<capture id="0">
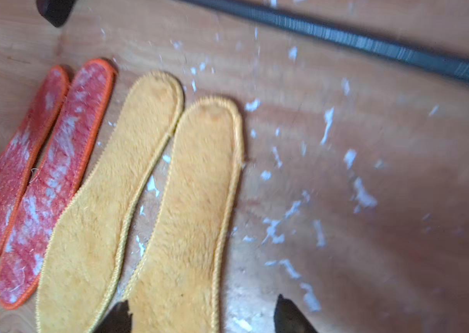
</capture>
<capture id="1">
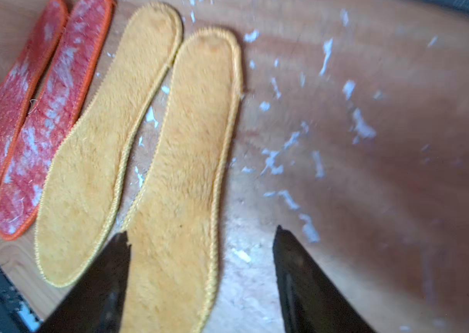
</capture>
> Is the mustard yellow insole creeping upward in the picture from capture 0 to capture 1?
yes
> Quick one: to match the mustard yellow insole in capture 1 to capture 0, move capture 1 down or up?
down
